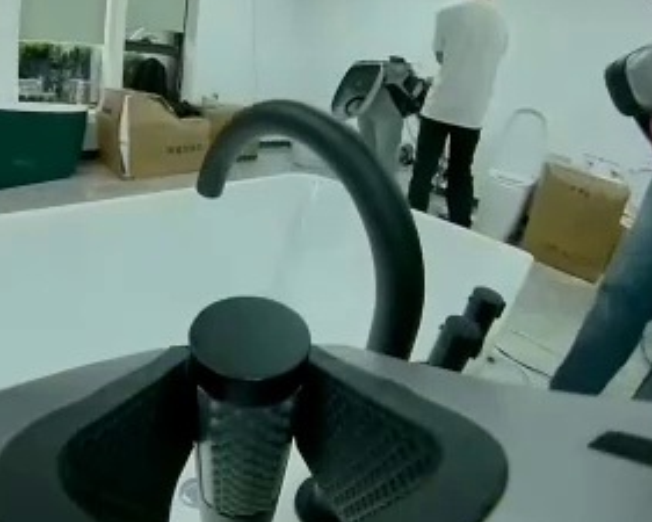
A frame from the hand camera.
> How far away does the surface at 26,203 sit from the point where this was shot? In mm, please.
From the viewpoint of this photo, the surface at 26,203 is 1547 mm away.
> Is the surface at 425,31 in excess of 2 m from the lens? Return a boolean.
True
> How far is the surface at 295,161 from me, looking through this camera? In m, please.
The surface at 295,161 sits 3.490 m from the camera.
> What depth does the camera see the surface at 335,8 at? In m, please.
In this image, the depth of the surface at 335,8 is roughly 3.277 m.
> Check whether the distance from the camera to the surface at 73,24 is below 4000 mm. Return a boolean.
True
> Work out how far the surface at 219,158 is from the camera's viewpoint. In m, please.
From where the picture was taken, the surface at 219,158 is about 0.251 m away.
